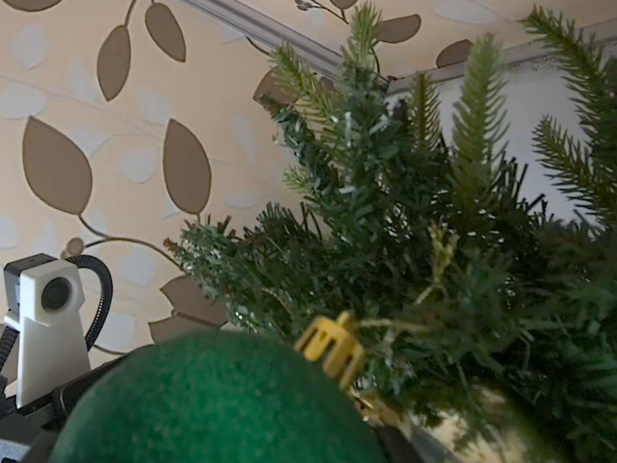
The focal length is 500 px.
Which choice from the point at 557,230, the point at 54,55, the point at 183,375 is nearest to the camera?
the point at 183,375

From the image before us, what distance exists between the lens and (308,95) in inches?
9.24

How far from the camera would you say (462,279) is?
0.503 ft

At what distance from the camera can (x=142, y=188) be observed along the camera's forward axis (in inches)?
30.87

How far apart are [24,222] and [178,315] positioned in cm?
29.4

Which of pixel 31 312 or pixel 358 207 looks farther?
pixel 31 312

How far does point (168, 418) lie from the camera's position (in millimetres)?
77

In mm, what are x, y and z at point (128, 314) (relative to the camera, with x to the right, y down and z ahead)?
(-301, 129, 800)

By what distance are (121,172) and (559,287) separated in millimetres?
721

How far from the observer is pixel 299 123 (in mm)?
200

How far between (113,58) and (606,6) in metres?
0.634

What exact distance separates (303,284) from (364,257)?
0.027 metres

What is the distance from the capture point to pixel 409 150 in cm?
18.0

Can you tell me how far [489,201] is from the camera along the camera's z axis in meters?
0.181

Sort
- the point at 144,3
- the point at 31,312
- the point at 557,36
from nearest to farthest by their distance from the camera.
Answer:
the point at 557,36, the point at 31,312, the point at 144,3

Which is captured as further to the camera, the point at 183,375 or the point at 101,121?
the point at 101,121

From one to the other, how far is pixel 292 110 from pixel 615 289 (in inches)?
4.45

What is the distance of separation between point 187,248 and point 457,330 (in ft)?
0.350

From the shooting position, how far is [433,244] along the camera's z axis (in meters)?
0.170

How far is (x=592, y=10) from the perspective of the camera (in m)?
0.566

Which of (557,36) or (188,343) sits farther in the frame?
(557,36)

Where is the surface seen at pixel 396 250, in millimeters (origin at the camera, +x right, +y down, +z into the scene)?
(28, 5, 180)

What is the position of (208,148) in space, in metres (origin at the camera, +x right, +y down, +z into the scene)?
(-0.173, -0.134, 0.828)
